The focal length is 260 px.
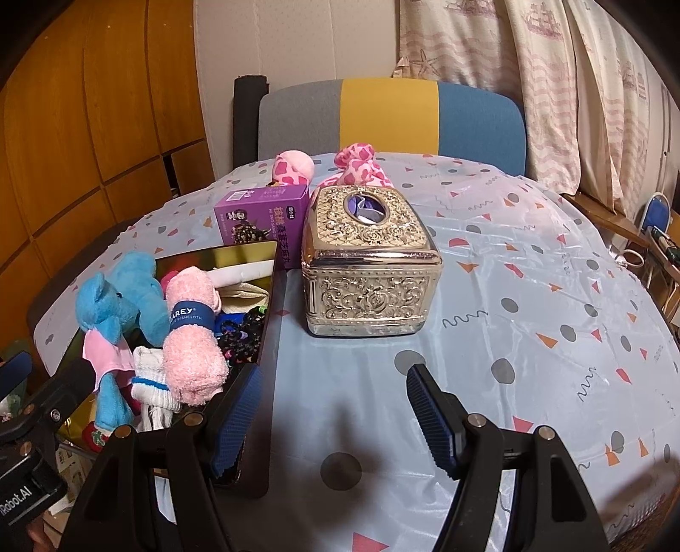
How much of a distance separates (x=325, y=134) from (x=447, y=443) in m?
1.06

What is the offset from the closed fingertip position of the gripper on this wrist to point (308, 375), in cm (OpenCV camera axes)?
(-2.4, 3.5, 9.9)

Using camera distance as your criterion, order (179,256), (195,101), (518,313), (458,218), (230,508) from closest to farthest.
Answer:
(230,508)
(518,313)
(179,256)
(458,218)
(195,101)

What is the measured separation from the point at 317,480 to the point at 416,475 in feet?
0.24

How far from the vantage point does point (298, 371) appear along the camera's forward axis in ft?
0.76

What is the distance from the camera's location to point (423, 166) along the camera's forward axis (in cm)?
68.9

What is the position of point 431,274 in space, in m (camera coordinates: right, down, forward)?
(0.082, -0.018, 0.208)

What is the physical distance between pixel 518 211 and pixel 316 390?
552mm

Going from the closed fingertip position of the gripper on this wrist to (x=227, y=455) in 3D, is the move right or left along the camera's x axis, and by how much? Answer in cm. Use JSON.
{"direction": "left", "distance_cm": 3.5}

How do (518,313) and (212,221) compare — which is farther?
(212,221)

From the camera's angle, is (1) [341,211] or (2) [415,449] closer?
(2) [415,449]

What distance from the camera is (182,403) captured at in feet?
0.58

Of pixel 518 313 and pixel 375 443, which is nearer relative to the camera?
pixel 375 443

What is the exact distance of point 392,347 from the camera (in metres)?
0.25

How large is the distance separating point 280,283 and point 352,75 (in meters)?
1.18

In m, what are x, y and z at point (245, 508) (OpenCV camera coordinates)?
(-0.065, 0.156, 0.136)

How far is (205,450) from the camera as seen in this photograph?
6.2 cm

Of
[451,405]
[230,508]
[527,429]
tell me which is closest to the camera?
[451,405]

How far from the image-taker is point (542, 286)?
0.31 metres

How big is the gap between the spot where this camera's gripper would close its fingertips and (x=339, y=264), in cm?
9.4

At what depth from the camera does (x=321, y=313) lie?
0.23 m

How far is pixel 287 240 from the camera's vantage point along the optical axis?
1.058 feet

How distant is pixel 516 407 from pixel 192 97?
175.5 centimetres

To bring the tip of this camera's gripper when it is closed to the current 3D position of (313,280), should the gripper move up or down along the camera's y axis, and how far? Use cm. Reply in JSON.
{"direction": "up", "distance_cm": 5.0}

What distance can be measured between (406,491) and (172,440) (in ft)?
0.54

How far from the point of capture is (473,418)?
72 mm

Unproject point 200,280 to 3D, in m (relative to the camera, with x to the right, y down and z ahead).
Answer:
(-0.123, -0.015, 0.219)
